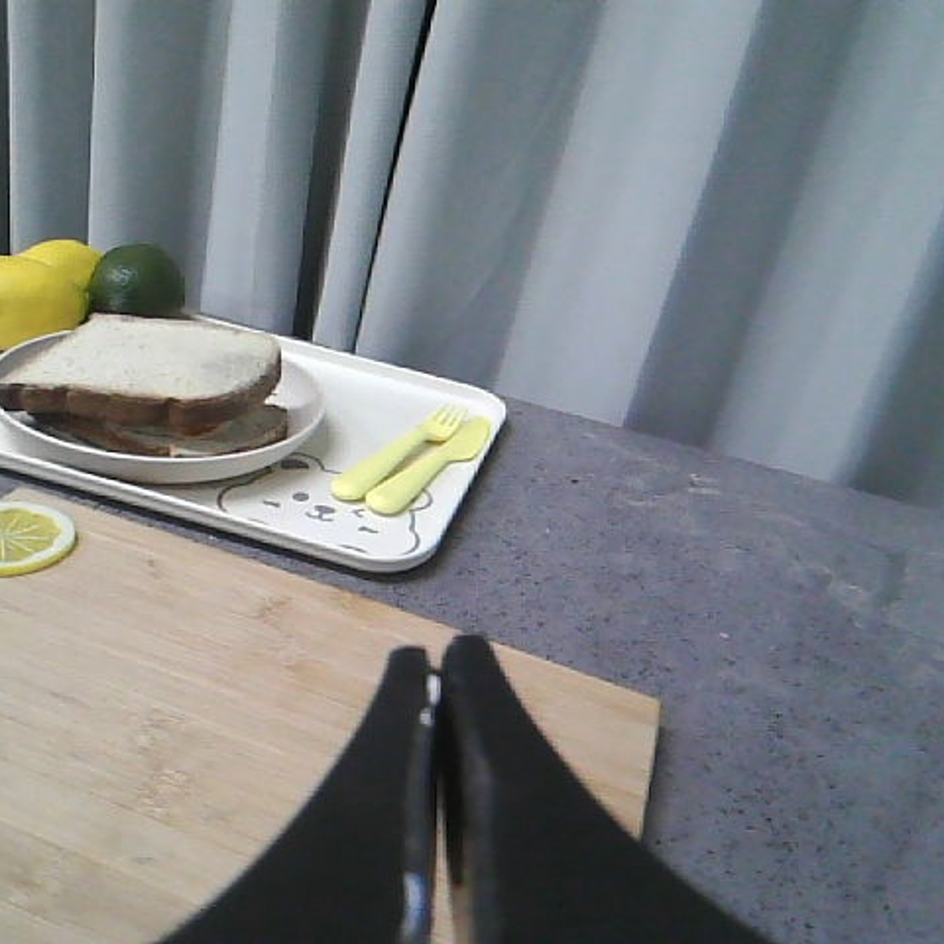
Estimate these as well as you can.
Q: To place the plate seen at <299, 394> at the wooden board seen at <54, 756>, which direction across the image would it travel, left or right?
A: left
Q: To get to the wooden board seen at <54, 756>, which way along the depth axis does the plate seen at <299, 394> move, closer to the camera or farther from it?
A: closer
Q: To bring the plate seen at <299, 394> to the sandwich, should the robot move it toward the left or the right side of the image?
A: left
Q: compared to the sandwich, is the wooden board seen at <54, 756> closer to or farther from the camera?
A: closer
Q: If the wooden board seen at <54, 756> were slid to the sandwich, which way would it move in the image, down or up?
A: up
